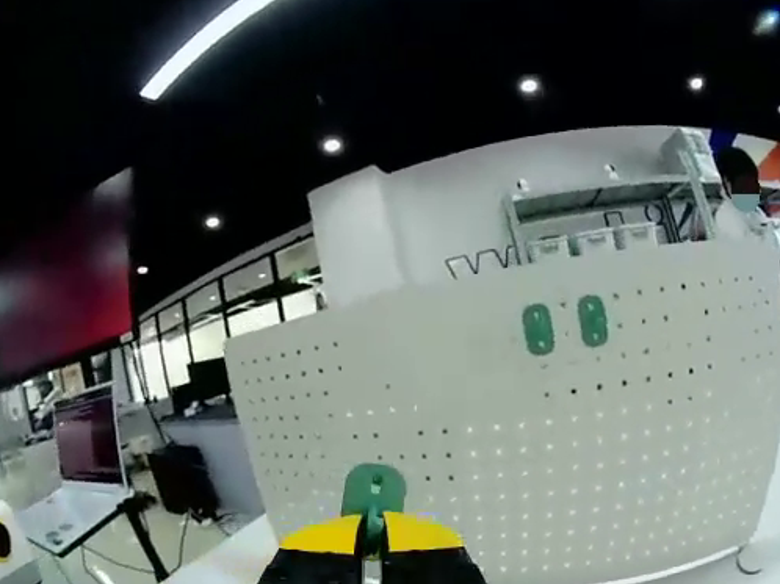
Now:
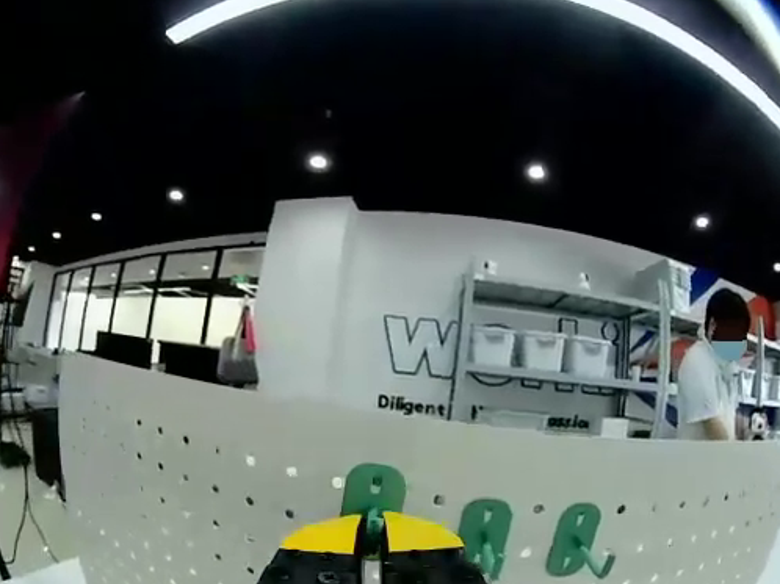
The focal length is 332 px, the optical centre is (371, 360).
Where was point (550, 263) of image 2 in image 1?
[577, 165]
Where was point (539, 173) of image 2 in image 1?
[532, 86]
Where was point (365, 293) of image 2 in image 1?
[421, 246]
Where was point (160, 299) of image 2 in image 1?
[231, 319]
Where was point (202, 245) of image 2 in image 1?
[252, 256]
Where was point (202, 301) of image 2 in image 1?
[272, 305]
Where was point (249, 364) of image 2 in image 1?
hidden
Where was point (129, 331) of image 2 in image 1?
[212, 355]
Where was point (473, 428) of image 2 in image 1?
[508, 267]
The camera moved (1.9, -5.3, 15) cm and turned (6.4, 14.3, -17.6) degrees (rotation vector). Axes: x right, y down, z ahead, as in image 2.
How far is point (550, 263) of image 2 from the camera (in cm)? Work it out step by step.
In image 1: (577, 165)
Lens distortion: too large to triangulate
Depth by eye ≈ 243.8 cm
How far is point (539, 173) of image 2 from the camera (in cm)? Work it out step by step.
In image 1: (532, 86)
Lens distortion: too large to triangulate
Depth by eye ≈ 184.0 cm
